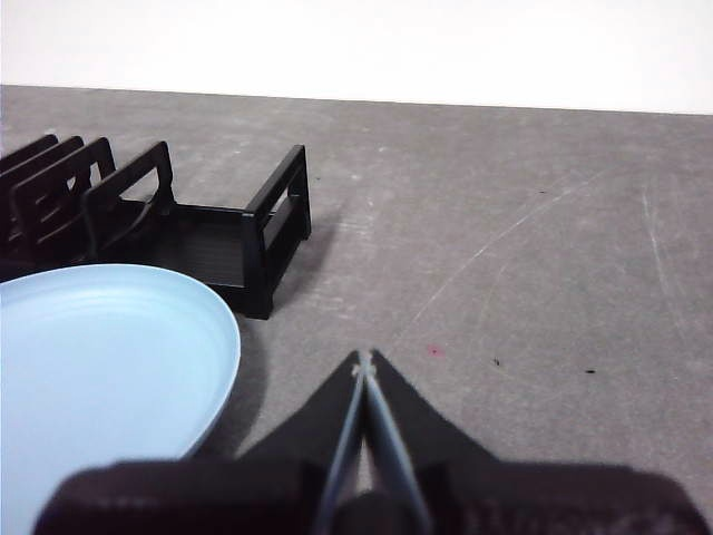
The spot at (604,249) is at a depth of 40.7 cm.
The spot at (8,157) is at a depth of 36.3 cm.
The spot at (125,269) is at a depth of 33.4 cm.
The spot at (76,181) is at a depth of 38.8 cm.
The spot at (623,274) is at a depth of 37.8 cm.
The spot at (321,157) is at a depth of 57.2 cm.
